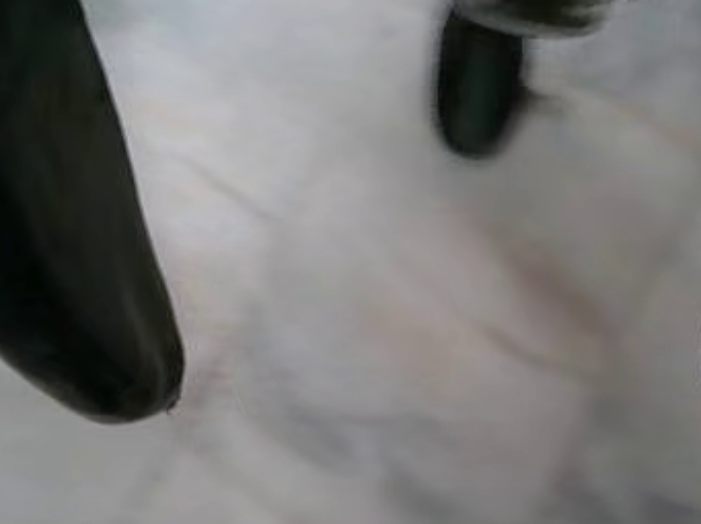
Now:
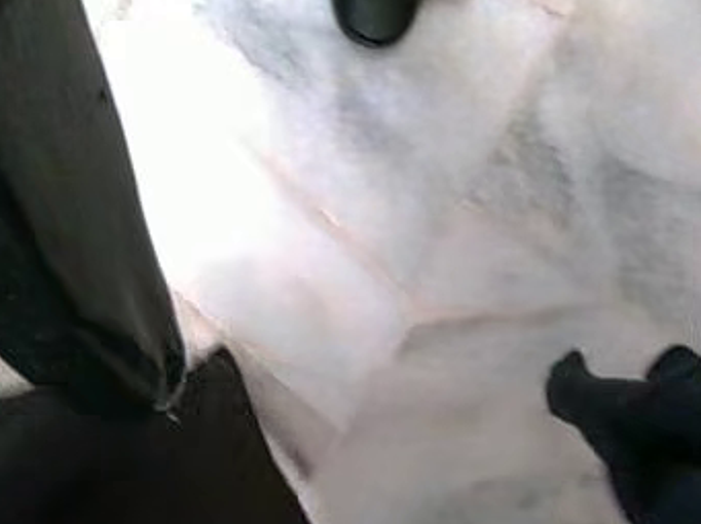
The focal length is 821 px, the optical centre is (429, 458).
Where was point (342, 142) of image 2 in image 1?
[392, 515]
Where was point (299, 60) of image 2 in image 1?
[349, 451]
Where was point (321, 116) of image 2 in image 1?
[371, 495]
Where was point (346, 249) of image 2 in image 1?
out of view
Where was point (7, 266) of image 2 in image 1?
on the gripper
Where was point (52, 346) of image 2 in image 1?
on the gripper
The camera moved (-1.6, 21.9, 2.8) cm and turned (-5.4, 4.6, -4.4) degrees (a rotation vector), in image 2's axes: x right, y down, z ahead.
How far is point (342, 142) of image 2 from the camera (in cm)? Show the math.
Same point in image 1: (392, 515)
Lens distortion: small
Without the rotation = (392, 515) rotated by (5.4, -4.6, 4.4) degrees = (324, 432)
Disparity in y = 432 - 142 = 290 px
Pixels from centre = 432 - 458 = -26 px
Depth = (focal length × move down - pixels from centre × move ahead) / disparity = (821 × 21.9 - (-26) × 2.8) / 290 = (17979.9 - (-72.8)) / 290 = 18052.7 / 290 = 62.3 cm
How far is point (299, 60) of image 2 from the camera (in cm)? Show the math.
Same point in image 1: (349, 451)
Lens distortion: small
Without the rotation = (349, 451) rotated by (5.4, -4.6, 4.4) degrees = (285, 364)
Disparity in y = 364 - 60 = 304 px
Pixels from centre = 364 - 458 = -94 px
Depth = (focal length × move down - pixels from centre × move ahead) / disparity = (821 × 21.9 - (-94) × 2.8) / 304 = (17979.9 - (-263.2)) / 304 = 18243.1 / 304 = 60.0 cm
